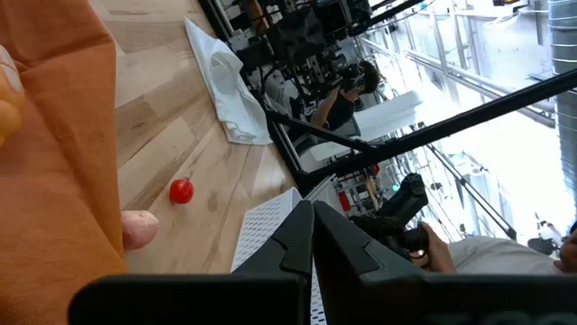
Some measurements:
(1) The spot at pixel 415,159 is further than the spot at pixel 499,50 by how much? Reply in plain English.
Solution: Seen from the camera, the spot at pixel 415,159 lies further off than the spot at pixel 499,50 by about 1.04 m.
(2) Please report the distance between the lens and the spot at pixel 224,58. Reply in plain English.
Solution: The camera sees the spot at pixel 224,58 at a depth of 0.54 m.
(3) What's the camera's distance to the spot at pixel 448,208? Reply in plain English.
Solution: Along the camera's viewing axis, the spot at pixel 448,208 is 4.32 m out.
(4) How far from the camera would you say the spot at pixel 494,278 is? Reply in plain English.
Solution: From the lens, the spot at pixel 494,278 is about 0.03 m away.
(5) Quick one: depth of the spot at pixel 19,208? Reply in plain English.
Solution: The estimated depth of the spot at pixel 19,208 from the camera is 0.15 m.
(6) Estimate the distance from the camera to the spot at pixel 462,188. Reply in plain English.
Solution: The spot at pixel 462,188 appears at a camera distance of 4.24 m.
